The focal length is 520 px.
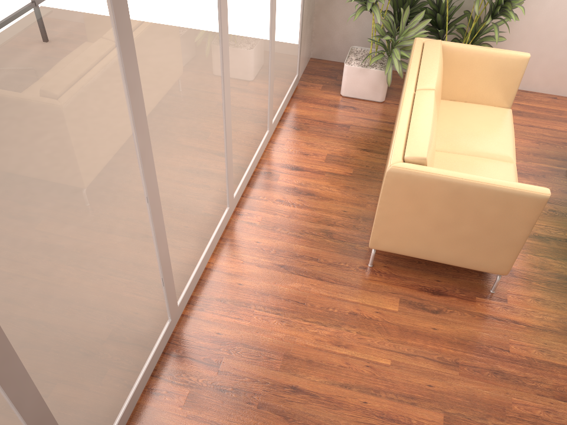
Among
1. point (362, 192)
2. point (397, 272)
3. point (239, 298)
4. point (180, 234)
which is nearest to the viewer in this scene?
point (180, 234)

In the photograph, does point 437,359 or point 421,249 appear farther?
point 421,249

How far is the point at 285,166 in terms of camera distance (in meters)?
4.23

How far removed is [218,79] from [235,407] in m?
1.77

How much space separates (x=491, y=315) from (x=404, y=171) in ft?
3.53

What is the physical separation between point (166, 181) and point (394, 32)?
3030 mm

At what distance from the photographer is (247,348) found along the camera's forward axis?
114 inches

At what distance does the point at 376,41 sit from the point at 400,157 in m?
2.11

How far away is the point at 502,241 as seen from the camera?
303 centimetres

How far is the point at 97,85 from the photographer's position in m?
1.77

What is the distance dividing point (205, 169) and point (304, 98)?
2306 mm

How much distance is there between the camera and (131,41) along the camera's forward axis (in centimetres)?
193

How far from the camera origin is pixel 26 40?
4.62 ft

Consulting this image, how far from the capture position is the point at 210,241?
3.37m

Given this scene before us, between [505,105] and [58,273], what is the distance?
3716mm

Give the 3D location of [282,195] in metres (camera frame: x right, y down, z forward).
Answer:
(0.00, -0.12, 3.95)

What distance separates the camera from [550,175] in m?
4.29

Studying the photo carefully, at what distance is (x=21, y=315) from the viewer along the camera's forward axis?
156 cm

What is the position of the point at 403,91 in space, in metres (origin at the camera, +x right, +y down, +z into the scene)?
(0.80, -0.79, 3.57)

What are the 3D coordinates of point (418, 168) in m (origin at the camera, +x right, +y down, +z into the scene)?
(0.74, -0.24, 2.91)

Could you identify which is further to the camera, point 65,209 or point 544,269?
point 544,269

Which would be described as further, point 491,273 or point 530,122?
point 530,122

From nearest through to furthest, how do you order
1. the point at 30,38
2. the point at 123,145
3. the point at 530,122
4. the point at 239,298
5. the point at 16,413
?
the point at 30,38 < the point at 16,413 < the point at 123,145 < the point at 239,298 < the point at 530,122
